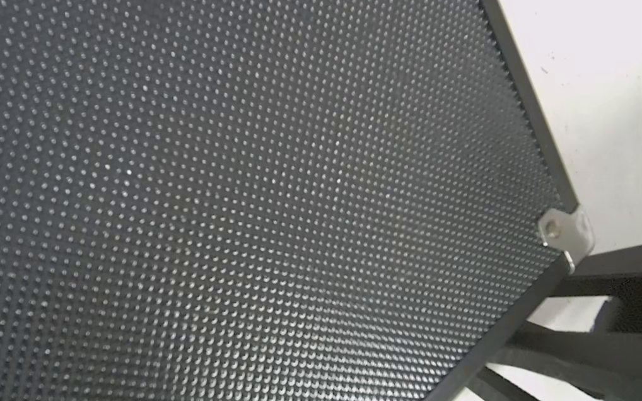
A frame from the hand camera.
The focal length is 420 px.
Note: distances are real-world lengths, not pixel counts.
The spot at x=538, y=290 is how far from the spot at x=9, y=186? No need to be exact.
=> 152 millimeters
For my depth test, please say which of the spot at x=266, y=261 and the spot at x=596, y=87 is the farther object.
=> the spot at x=596, y=87
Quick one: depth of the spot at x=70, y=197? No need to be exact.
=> 73 millimeters
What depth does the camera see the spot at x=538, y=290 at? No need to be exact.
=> 151 millimeters
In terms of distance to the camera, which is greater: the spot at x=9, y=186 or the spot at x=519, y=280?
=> the spot at x=519, y=280
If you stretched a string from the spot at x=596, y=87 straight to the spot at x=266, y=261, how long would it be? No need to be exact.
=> 233 millimeters
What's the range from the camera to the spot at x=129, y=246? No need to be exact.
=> 79 millimeters
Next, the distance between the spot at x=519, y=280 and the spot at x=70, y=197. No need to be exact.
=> 132 millimeters
